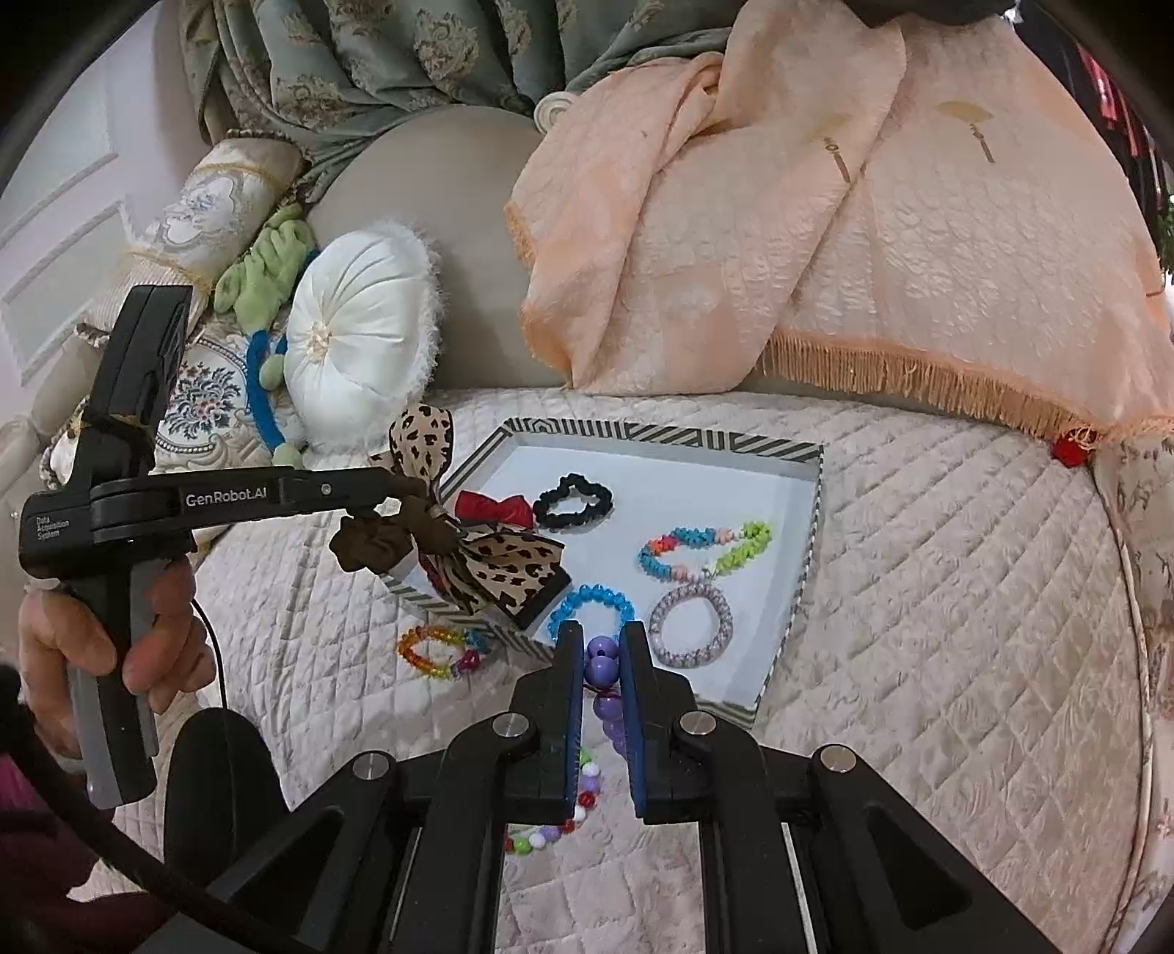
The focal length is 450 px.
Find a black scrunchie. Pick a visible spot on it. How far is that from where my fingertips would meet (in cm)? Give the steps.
Where the fingertips would meet: pixel (594, 646), depth: about 12.9 cm
Black scrunchie: pixel (556, 521), depth: about 38.4 cm
Forward = object depth - fingertip depth = 38.4 - 12.9 = 25.5 cm
Right of the fingertips: about -3.0 cm
Down from the fingertips: about -3.7 cm
Straight-line distance = sqrt(forward^2 + right^2 + down^2) = sqrt(25.5^2 + (-3.0)^2 + (-3.7)^2) = 25.9 cm
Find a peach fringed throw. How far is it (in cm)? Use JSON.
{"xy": [837, 203], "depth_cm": 28.9}
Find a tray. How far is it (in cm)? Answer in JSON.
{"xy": [670, 478], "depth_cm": 39.5}
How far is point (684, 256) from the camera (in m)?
0.407
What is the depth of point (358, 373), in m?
0.574
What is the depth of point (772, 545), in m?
0.314
